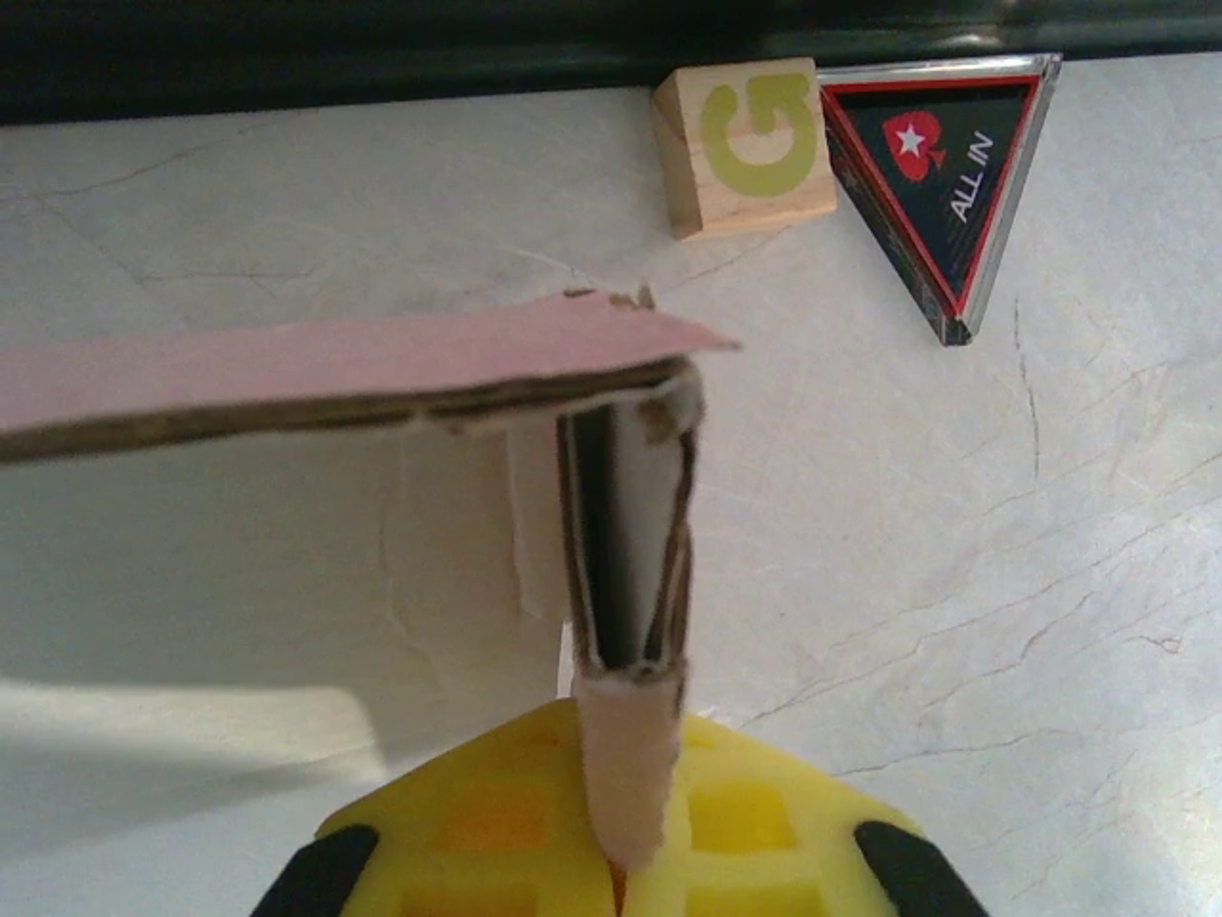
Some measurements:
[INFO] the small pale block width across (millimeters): 32
